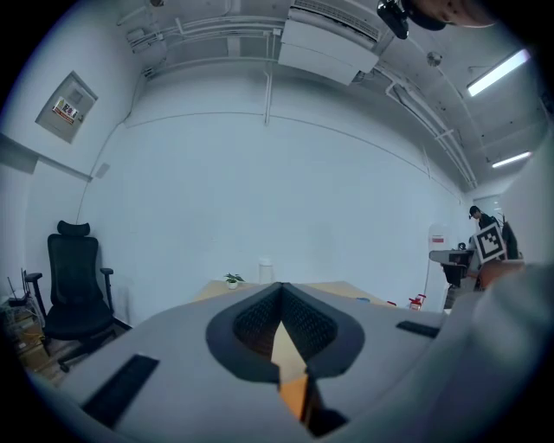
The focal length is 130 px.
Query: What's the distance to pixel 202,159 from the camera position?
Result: 85.7 centimetres
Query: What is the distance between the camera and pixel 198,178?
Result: 84.0 centimetres
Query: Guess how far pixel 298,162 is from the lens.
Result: 97.0 centimetres
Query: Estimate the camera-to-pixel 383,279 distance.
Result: 100.0 centimetres
